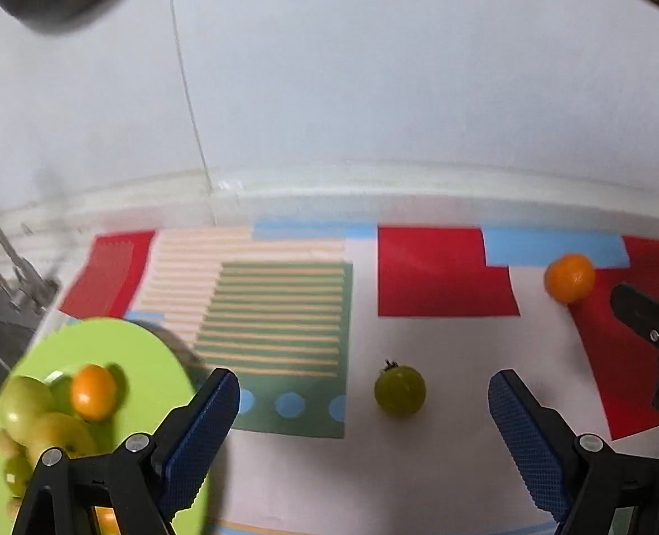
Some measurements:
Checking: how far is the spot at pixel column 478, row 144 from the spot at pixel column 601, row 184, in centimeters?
around 14.0 cm
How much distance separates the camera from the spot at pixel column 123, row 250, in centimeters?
around 29.6 cm
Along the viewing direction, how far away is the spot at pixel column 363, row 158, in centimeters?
around 26.6 cm
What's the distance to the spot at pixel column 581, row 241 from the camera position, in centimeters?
around 25.1 cm
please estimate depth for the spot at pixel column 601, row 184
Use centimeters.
around 24.4 cm
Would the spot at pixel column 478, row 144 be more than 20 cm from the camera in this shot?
yes
